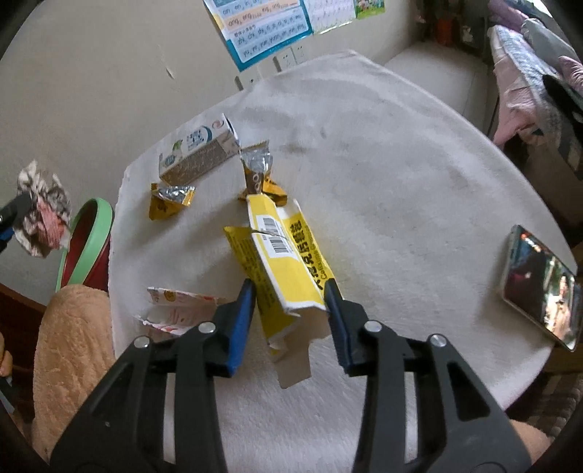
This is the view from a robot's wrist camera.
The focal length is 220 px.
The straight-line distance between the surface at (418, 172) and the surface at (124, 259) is 37.3 centimeters.
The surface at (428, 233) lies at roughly 16.0 centimeters from the camera.
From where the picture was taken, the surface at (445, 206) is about 16.5 centimeters away.
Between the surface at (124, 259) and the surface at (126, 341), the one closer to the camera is the surface at (126, 341).
